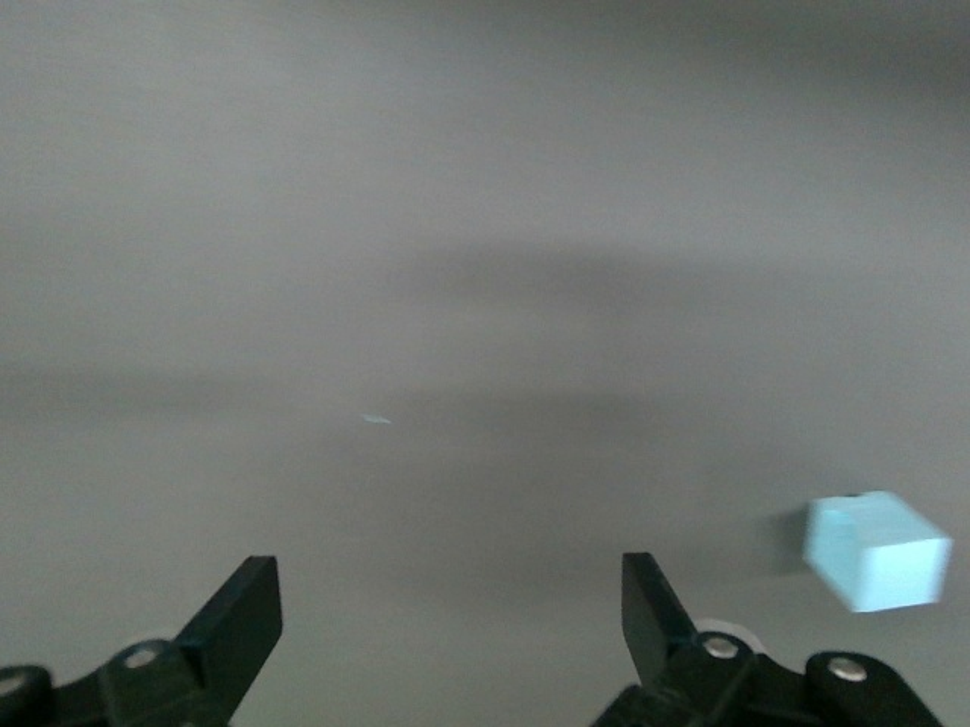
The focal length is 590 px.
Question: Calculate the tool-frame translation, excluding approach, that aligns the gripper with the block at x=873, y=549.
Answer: right 11.1 in / down 3.4 in

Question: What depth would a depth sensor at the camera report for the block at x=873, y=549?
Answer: 16.2 in

